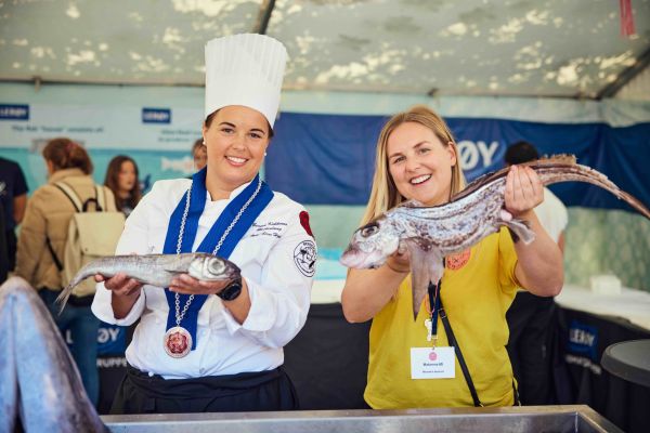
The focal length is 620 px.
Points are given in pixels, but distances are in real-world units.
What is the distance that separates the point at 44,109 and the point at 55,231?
2.20 m

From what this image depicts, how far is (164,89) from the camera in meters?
5.99

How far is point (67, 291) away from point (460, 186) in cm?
121

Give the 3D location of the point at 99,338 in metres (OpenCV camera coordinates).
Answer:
(-1.66, 0.89, 4.57)

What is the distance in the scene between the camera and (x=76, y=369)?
4.15 ft

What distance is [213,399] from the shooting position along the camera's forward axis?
184 centimetres

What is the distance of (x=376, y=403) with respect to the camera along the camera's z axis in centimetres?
193

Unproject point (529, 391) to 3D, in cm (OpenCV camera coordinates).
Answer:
(141, 121, 430)

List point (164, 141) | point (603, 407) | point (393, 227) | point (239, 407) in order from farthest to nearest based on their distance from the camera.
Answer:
1. point (164, 141)
2. point (603, 407)
3. point (239, 407)
4. point (393, 227)

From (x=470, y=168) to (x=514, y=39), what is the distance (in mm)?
1475

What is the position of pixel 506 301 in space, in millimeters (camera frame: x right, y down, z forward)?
(568, 266, 1949)

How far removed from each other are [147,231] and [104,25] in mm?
3670

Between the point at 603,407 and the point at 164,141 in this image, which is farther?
the point at 164,141

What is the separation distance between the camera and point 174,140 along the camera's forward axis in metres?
6.09

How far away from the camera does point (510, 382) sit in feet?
6.34

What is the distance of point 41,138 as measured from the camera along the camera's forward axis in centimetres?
580

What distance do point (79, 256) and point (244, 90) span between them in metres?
2.57

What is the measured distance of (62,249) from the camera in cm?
416

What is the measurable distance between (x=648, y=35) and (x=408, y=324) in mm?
4639

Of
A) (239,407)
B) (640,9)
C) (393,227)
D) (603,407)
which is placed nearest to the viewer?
(393,227)

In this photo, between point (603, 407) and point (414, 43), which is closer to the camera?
point (603, 407)

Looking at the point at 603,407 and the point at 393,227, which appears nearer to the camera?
the point at 393,227

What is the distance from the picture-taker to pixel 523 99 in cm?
653
